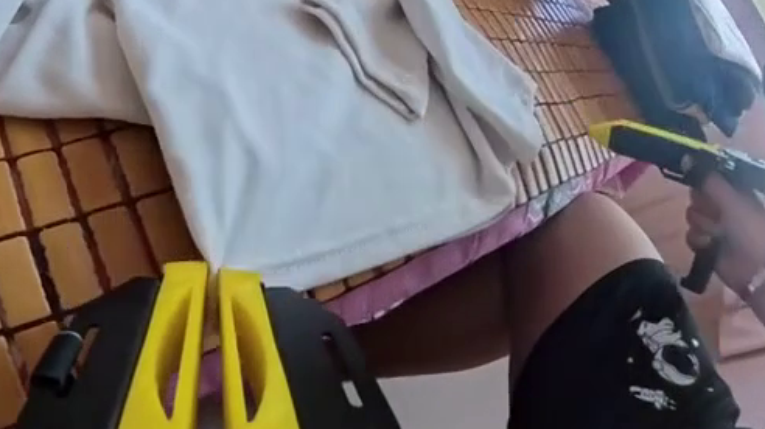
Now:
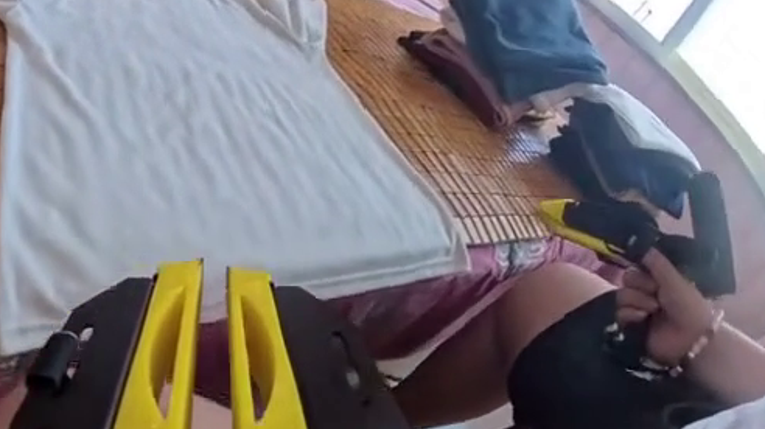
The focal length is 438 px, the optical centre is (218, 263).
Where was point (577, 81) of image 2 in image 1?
out of view
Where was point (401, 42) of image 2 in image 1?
out of view
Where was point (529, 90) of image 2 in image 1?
out of view
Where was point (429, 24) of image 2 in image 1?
out of view
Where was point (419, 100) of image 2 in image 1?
out of view
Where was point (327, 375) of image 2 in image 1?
on the gripper
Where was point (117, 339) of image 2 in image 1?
on the gripper
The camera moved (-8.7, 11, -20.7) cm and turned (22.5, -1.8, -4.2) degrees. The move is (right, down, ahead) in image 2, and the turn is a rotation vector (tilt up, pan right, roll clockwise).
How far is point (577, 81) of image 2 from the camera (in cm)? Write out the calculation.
In image 1: out of view, so can't triangulate
Depth ≈ 61.4 cm
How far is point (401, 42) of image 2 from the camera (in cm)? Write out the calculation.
In image 1: out of view, so can't triangulate
Depth ≈ 82.9 cm
